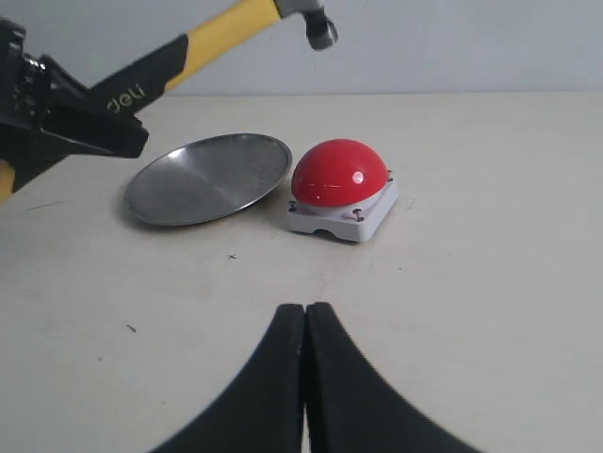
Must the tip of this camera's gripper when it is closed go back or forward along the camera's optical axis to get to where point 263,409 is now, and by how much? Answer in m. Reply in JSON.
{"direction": "back", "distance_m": 0.049}

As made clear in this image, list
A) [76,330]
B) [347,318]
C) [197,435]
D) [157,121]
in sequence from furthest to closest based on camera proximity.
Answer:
[157,121] → [76,330] → [347,318] → [197,435]

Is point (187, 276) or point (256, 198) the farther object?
point (256, 198)

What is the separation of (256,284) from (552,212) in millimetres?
269

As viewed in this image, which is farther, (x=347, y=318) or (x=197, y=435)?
(x=347, y=318)

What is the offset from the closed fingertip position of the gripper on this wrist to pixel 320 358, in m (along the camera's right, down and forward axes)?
(0.002, -0.005, -0.031)

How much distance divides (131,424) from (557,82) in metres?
0.61

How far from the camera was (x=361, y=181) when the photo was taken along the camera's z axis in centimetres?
41.4

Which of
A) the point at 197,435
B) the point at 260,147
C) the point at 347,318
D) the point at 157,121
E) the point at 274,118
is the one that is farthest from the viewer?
the point at 157,121

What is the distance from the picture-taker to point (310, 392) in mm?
99

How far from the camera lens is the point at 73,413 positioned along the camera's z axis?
0.33 meters

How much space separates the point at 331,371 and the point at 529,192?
421 millimetres

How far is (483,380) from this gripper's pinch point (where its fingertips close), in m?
0.22

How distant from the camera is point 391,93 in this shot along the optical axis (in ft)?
2.31

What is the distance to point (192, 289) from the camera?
41.7cm

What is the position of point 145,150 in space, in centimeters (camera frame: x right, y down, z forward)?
(-23.2, -8.8, 69.8)

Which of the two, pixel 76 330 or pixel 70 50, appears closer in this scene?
pixel 76 330

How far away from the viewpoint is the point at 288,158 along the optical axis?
0.56 meters

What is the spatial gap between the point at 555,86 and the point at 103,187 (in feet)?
2.00

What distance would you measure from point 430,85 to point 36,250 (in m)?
0.55

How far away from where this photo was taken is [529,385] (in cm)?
28.7

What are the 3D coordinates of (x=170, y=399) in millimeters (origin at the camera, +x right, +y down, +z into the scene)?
(-91, 132, 326)

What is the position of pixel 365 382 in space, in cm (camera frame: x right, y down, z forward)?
(1.1, 3.0, 8.0)

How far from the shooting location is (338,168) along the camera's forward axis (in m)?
0.42

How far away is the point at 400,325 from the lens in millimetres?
341

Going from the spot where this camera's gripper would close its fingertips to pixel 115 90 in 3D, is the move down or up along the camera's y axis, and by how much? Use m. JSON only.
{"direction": "up", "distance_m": 0.112}

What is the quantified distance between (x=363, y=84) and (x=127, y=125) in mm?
475
